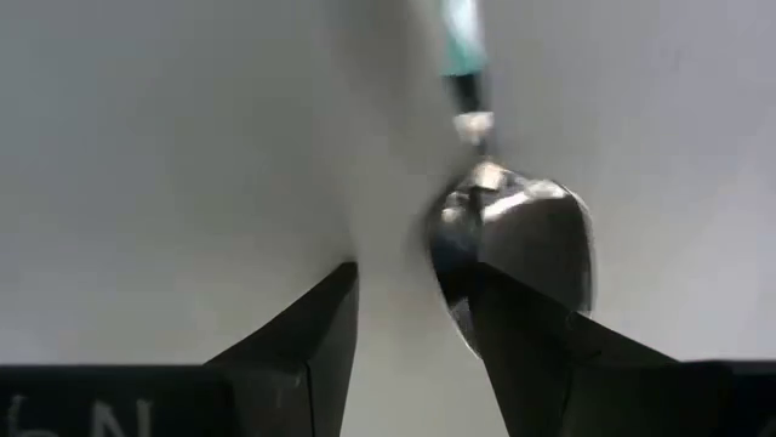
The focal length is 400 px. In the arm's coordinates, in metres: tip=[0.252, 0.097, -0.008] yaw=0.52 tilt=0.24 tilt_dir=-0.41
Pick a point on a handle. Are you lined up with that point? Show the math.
Handle: at (461, 29)
Where the gripper would land: (423, 282)
Offset right in the image ≈ 0.002 m
Offset up in the image ≈ 0.064 m
Image right, in the arm's axes = (cos(yaw), sin(yaw)) = (cos(0.52), sin(0.52)) = (0.868, 0.497)
Image up, in the arm's axes = (-sin(yaw), cos(yaw)) = (-0.497, 0.868)
Move = offset right · image right + offset up · image up = 0.002 · (0.868, 0.497) + 0.064 · (-0.497, 0.868) = (-0.030, 0.057) m
Goal = tip + move = (0.252, 0.097) + (-0.030, 0.057) = (0.222, 0.154) m
Length of the move = √((-0.030)² + 0.057²) = 0.064 m
Lined up (within 0.02 m)? 0.064 ≥ 0.02, so no
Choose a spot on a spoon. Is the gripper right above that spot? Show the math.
Spoon: at (521, 248)
Where the gripper would land: (423, 282)
Offset right in the image ≈ 0.023 m
Offset up in the image ≈ 0.014 m
Image right, in the arm's axes = (cos(yaw), sin(yaw)) = (cos(0.52), sin(0.52)) = (0.868, 0.497)
Image up, in the arm's axes = (-sin(yaw), cos(yaw)) = (-0.497, 0.868)
Move = offset right · image right + offset up · image up = 0.023 · (0.868, 0.497) + 0.014 · (-0.497, 0.868) = (0.013, 0.024) m
Goal = tip + move = (0.252, 0.097) + (0.013, 0.024) = (0.265, 0.121) m
Length of the move = √(0.013² + 0.024²) = 0.027 m
Lined up (within 0.02 m)? 0.027 ≥ 0.02, so no
